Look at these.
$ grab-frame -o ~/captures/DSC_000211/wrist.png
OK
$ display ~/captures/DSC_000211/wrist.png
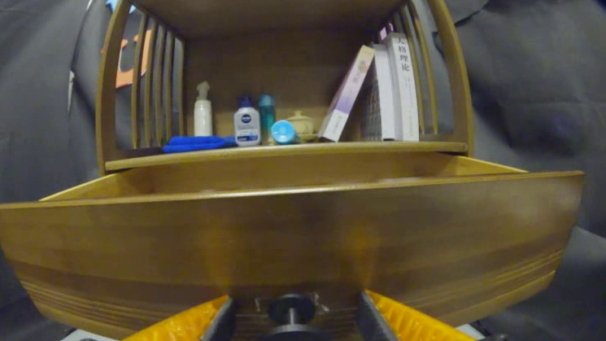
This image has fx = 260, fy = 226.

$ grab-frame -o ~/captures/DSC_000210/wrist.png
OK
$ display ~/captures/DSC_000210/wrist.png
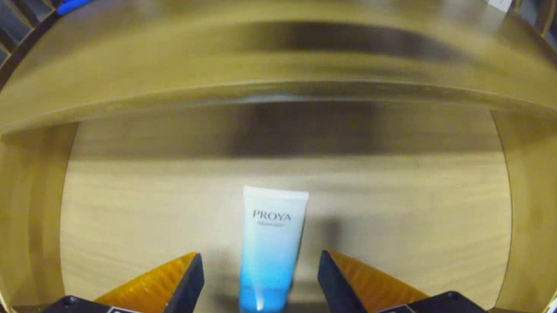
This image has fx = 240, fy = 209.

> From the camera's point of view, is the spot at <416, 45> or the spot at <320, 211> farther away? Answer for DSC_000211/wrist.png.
spot at <416, 45>
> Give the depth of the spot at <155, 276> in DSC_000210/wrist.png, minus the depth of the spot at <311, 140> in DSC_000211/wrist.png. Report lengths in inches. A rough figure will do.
-19
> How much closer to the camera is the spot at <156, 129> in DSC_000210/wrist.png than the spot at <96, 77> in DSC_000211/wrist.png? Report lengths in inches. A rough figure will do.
24
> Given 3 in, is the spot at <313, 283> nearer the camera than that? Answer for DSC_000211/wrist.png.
no
